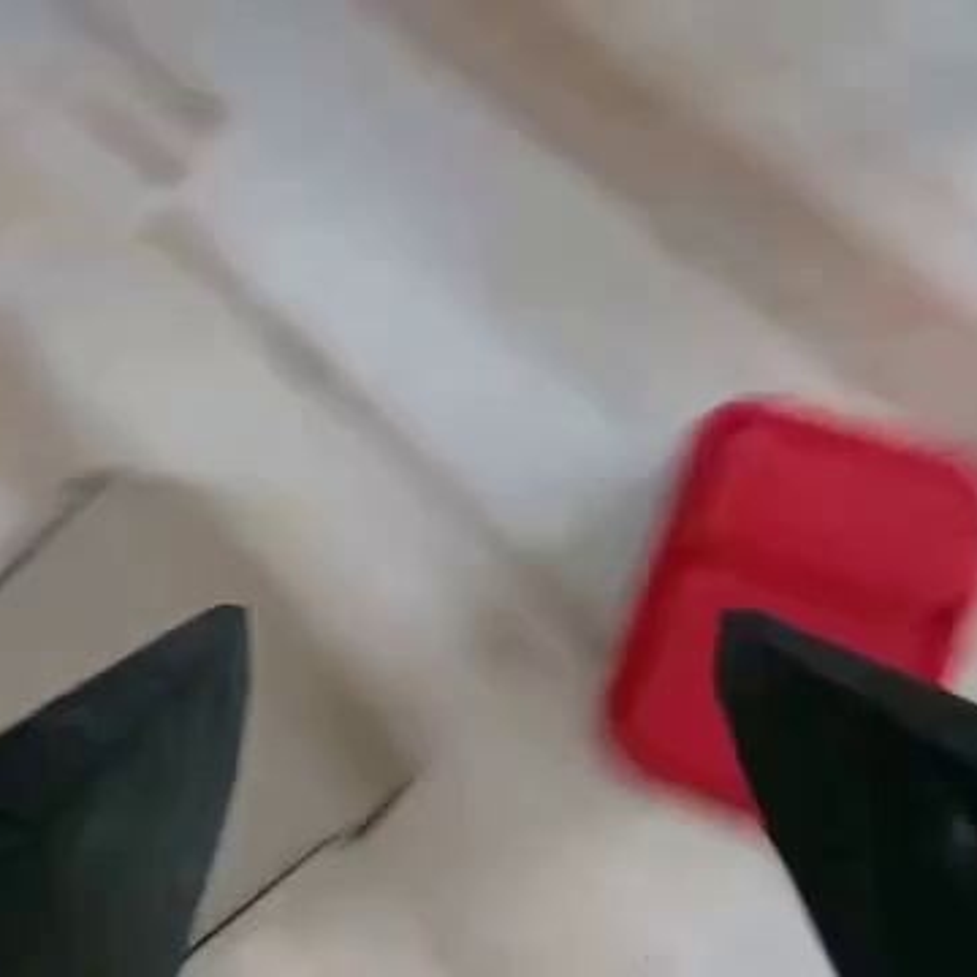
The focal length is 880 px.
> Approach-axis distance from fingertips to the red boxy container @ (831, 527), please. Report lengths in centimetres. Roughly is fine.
3
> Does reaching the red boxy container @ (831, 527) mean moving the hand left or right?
right
